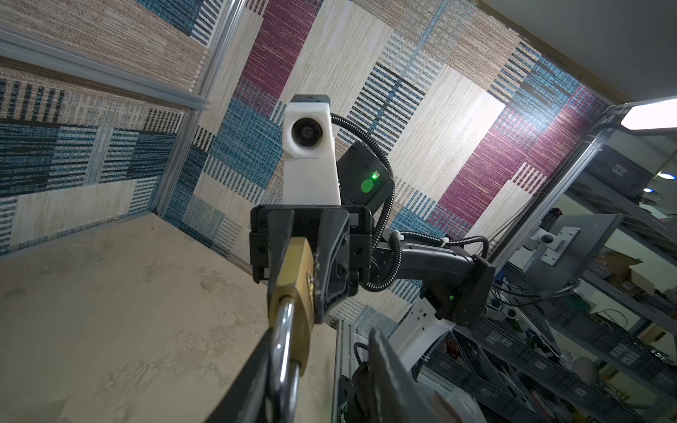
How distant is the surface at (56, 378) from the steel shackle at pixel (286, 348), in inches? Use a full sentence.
The straight-line distance between the steel shackle at pixel (286, 348) and the surface at (56, 378) is 20.3 inches.
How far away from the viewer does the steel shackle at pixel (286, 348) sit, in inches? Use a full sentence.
The steel shackle at pixel (286, 348) is at a depth of 3.0 inches.
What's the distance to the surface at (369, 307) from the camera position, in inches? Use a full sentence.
The camera depth at the surface at (369, 307) is 32.5 inches.
